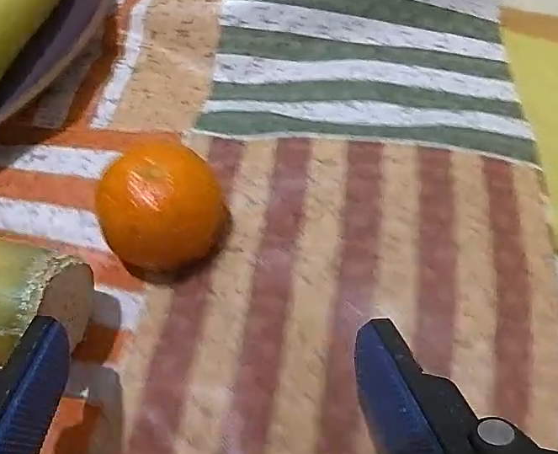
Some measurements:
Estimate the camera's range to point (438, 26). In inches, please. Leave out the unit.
8.4
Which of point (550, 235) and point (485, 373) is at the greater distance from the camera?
point (550, 235)
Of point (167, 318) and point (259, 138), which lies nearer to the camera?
point (167, 318)
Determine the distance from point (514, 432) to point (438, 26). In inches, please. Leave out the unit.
7.3
